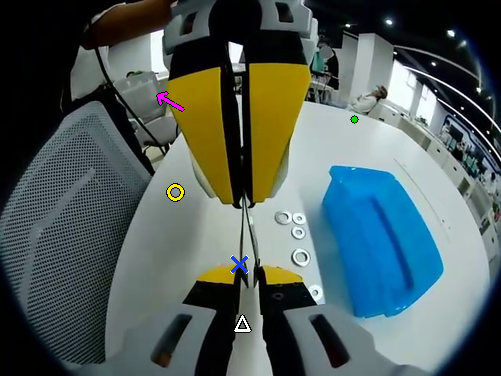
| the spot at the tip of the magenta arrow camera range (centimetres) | 118.5 |
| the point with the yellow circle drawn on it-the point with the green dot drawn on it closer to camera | point with the yellow circle drawn on it |
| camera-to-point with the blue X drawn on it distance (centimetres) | 14.3 |
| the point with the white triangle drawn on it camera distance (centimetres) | 10.3 |
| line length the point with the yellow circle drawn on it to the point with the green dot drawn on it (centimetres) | 71.0 |
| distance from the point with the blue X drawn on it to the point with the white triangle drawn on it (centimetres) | 5.6 |
